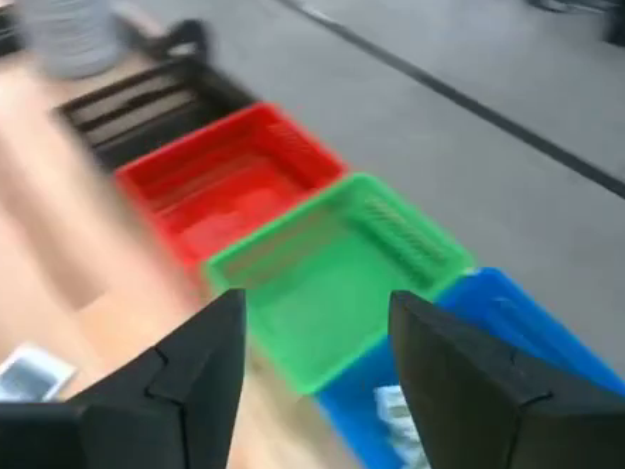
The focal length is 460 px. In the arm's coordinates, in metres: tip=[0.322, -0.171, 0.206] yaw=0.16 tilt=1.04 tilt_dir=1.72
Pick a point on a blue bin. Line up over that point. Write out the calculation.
Blue bin: at (482, 298)
Spot straight below the gripper: below the picture
Error right in the picture ≈ 0.134 m
Error up in the picture ≈ 0.110 m
Picture right, in the arm's axes = (cos(yaw), sin(yaw)) = (cos(0.16), sin(0.16)) = (0.987, 0.159)
Picture up, in the arm's axes = (-sin(yaw), cos(yaw)) = (-0.159, 0.987)
Move = error right × picture right + error up × picture up = 0.134 × (0.987, 0.159) + 0.110 × (-0.159, 0.987) = (0.115, 0.130) m
Target = tip + move = (0.322, -0.171) + (0.115, 0.130) = (0.437, -0.041) m
Distance to move = √(0.115² + 0.130²) = 0.174 m
Lined up before the move (within 0.02 m)? 0.174 ≥ 0.02, so no
